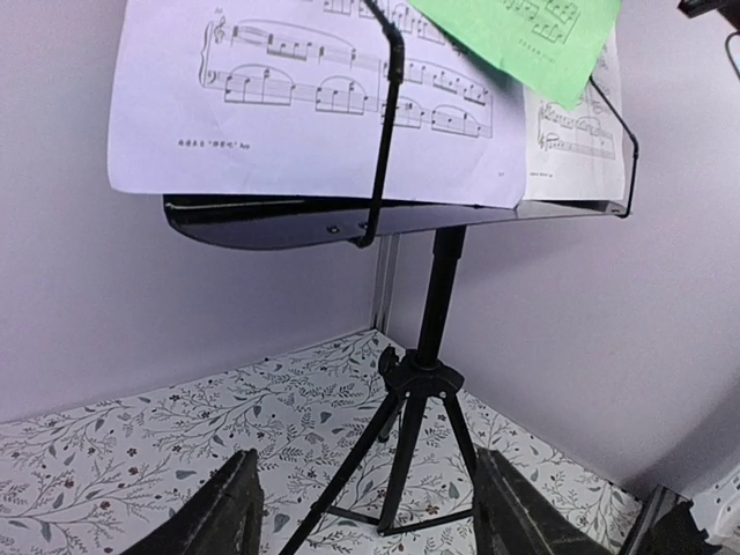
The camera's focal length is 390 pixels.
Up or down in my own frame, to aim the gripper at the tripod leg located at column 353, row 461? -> down
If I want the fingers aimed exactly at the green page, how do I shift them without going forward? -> right 9.5 centimeters, up 12.4 centimeters
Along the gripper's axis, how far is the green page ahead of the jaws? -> around 14.4 centimeters
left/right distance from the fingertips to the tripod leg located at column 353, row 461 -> left 1.3 centimeters
